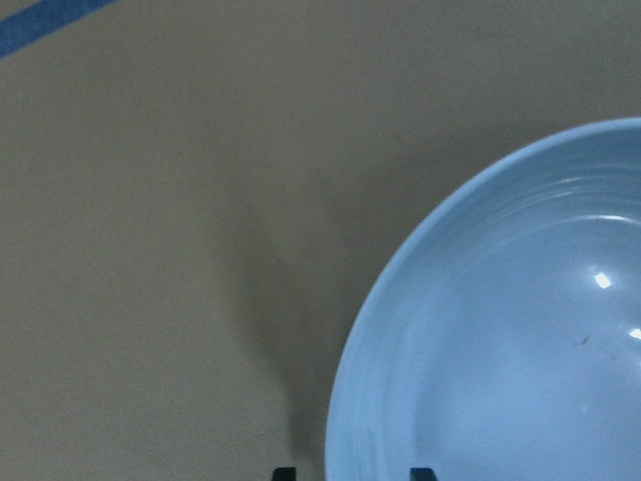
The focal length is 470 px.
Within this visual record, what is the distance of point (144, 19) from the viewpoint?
14.6 cm

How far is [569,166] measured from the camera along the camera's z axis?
152 mm

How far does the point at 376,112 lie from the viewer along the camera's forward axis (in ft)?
0.518

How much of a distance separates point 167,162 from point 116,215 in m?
0.024

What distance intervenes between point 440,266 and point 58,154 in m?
0.129

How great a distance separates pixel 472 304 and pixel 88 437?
0.138 meters

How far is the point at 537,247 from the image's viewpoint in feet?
0.527

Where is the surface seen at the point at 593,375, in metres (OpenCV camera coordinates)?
(0.097, 0.047, 0.165)

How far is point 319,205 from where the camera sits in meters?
0.159

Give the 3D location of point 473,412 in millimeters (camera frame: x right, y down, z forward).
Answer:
(53, 59, 164)

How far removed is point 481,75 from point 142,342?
0.147 metres

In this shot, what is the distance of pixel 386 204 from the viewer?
0.162 meters

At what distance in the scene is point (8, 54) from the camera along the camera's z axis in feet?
0.467

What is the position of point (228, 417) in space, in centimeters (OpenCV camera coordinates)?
(-3.2, 6.1, 16.2)

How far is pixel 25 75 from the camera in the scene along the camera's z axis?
0.471 ft

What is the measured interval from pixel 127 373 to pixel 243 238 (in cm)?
6.0

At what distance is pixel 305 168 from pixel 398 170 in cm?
3.2

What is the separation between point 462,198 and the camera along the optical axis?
0.494 feet
